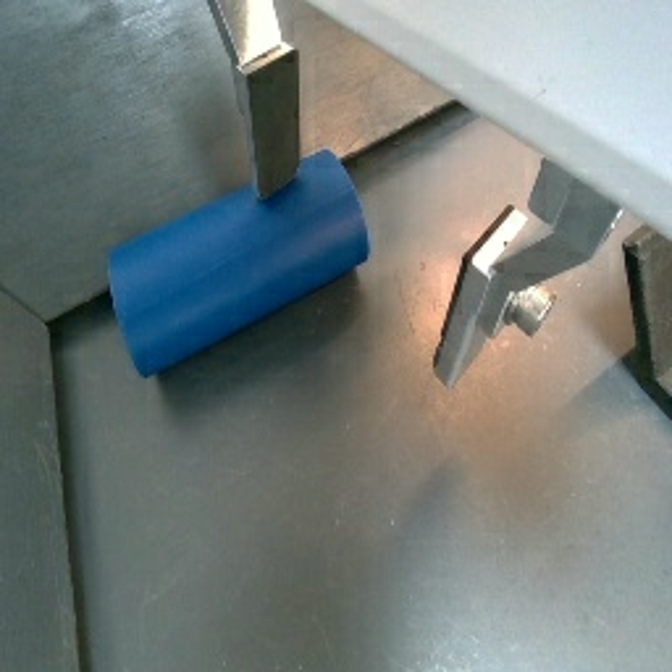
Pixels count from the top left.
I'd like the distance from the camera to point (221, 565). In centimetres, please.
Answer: About 13.8 cm
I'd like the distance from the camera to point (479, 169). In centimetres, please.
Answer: About 22.2 cm
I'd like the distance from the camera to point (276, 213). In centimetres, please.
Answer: About 16.3 cm
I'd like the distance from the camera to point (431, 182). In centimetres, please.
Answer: About 22.1 cm
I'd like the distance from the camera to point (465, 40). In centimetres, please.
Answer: About 6.4 cm
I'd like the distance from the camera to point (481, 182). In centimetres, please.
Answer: About 21.7 cm
